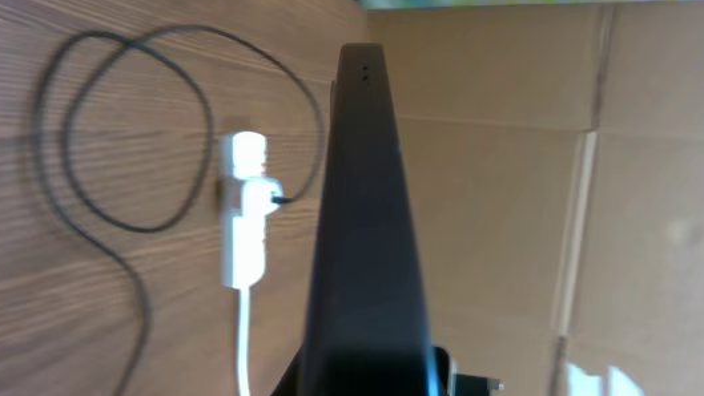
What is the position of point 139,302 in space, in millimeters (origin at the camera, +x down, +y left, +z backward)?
(111, 227, -472)

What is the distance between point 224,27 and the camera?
1.730ft

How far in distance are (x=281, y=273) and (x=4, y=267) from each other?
0.404 meters

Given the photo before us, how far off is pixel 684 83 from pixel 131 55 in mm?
795

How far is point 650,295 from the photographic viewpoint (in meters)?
0.731

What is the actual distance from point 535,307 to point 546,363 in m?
0.111

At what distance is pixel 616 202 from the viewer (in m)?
0.731

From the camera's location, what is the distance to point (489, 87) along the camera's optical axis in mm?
796

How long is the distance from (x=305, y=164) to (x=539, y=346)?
1.849ft

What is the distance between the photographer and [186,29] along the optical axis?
0.476 m

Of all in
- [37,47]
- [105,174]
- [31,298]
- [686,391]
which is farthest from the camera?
[686,391]

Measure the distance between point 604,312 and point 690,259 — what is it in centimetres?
16.5

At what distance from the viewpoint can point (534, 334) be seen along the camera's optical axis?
2.701 ft

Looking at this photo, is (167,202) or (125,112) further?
(167,202)

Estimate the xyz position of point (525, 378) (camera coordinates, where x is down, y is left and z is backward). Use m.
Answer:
(0.353, -0.340, -0.843)

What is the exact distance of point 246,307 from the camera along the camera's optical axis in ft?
2.090

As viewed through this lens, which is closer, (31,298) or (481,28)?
(31,298)

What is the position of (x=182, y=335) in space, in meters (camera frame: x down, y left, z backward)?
(0.167, 0.205, -0.537)

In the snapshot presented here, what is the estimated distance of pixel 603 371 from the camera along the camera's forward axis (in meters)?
0.781

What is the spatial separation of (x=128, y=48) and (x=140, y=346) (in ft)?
1.023

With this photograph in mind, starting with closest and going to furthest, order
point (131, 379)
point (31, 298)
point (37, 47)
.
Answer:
1. point (37, 47)
2. point (31, 298)
3. point (131, 379)

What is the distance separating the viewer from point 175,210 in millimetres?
498

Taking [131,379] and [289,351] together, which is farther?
[289,351]
